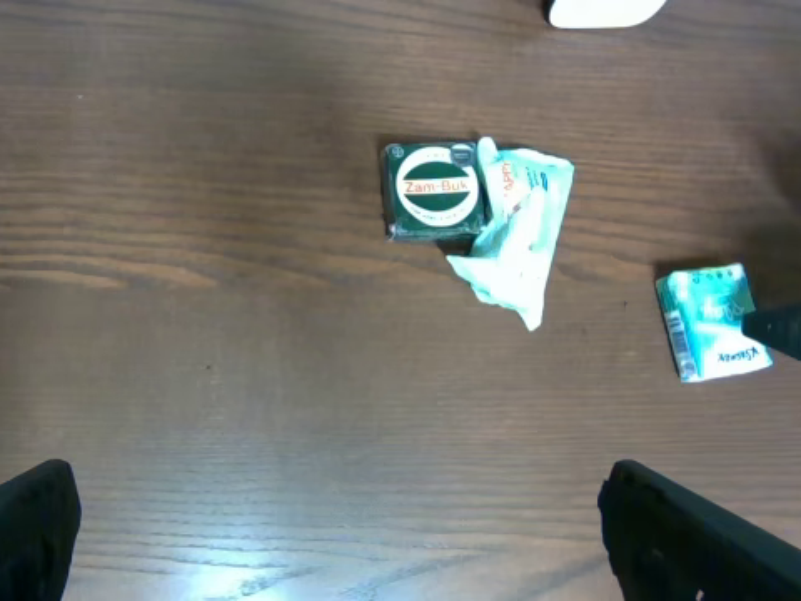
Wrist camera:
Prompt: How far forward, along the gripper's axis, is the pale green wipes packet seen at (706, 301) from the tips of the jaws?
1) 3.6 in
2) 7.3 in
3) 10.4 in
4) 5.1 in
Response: 3

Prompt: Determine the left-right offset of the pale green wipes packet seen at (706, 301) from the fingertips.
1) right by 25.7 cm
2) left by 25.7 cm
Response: 1

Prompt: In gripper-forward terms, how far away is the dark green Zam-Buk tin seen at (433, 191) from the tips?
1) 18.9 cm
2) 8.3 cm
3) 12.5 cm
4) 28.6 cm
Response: 4

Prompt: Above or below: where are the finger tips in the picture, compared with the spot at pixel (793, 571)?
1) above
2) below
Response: 1

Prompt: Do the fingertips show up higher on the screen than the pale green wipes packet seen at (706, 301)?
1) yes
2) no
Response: 2

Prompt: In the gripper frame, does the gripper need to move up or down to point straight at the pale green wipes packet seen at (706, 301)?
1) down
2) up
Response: 1

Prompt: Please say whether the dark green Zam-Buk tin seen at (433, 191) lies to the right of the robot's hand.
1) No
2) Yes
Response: 2

